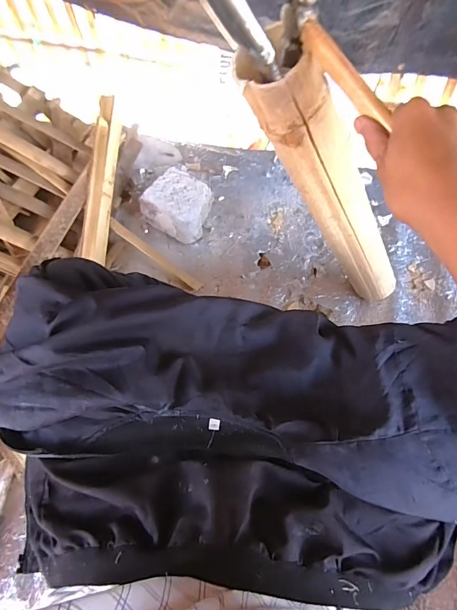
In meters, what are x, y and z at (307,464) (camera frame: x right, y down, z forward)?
(0.091, 0.182, 0.420)

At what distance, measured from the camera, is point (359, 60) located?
1.164 m

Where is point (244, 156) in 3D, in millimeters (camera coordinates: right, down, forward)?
(41, -373, 1005)

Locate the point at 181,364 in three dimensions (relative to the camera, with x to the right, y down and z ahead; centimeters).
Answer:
(-5.9, 7.6, 48.0)

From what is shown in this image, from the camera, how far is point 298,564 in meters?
0.383

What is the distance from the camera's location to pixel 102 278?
534 mm

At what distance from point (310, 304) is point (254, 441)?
0.391 metres

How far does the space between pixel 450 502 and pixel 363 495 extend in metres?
0.108

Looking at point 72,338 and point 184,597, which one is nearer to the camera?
point 184,597

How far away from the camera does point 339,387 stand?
0.490 m

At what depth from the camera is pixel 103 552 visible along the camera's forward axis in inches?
15.06

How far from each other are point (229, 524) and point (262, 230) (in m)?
0.644

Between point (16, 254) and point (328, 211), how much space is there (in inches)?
22.83

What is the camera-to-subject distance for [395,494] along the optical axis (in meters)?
0.416

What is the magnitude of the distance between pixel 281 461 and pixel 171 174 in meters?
0.638

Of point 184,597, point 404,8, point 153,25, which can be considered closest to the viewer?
point 184,597

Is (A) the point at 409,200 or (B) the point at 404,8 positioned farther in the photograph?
(B) the point at 404,8

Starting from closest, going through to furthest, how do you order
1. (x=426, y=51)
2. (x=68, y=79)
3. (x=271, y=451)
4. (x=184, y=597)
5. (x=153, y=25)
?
1. (x=184, y=597)
2. (x=271, y=451)
3. (x=426, y=51)
4. (x=153, y=25)
5. (x=68, y=79)

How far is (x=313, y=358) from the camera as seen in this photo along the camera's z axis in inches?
20.16

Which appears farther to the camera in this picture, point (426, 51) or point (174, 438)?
point (426, 51)

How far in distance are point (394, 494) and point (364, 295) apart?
435 millimetres

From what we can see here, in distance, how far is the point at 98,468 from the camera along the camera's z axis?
0.446 m

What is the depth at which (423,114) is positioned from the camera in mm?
306
